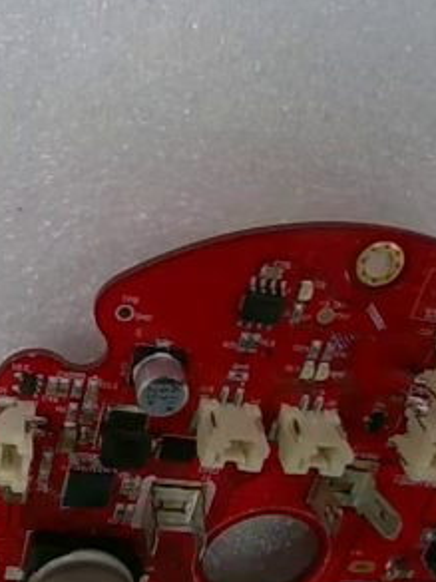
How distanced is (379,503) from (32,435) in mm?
50

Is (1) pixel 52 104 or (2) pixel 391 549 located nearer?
(1) pixel 52 104

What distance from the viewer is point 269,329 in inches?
3.86

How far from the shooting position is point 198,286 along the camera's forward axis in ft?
0.306

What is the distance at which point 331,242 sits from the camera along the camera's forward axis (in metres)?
0.094

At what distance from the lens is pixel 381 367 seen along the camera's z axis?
104 mm

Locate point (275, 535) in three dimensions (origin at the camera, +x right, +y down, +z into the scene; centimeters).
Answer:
(0.8, 3.6, 11.8)

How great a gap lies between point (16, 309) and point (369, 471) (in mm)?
54

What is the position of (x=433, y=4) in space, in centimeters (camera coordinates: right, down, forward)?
(2.7, -3.7, 10.5)

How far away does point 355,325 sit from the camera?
0.100 m

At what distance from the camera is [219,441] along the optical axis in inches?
3.93

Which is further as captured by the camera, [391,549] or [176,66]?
[391,549]

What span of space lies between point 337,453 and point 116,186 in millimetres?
45

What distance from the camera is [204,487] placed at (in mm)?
108

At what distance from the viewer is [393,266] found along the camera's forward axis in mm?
98

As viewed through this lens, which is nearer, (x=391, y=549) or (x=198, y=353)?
(x=198, y=353)

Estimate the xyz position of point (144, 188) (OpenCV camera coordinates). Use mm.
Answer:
(-10, -14, 104)

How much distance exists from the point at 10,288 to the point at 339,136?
0.160 ft

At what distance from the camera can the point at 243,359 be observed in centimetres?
9.9

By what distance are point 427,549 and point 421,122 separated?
63 mm

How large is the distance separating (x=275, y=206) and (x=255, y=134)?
1.0 centimetres
